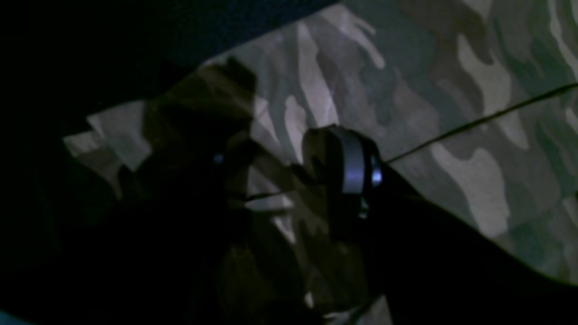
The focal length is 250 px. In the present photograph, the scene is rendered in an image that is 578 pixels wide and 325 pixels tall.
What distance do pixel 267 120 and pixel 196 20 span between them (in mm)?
50

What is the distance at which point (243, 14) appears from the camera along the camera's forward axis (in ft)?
0.321

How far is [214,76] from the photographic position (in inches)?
3.92

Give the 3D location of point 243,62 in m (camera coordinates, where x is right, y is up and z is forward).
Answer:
(-0.020, 0.042, 0.099)

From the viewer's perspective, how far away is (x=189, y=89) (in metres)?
0.100

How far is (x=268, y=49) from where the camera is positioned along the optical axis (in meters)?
0.099

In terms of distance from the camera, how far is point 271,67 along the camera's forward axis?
98 millimetres

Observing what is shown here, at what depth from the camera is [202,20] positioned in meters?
0.099

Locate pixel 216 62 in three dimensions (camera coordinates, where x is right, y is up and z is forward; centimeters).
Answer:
(-3.1, 4.2, 10.0)

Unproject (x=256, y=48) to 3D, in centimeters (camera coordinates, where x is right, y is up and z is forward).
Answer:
(-1.5, 4.7, 9.9)

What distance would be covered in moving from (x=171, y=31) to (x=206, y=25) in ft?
0.049

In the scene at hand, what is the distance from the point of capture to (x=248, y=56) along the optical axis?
99 millimetres

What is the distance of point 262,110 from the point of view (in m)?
0.098

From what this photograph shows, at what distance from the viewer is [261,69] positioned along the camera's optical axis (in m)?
0.098
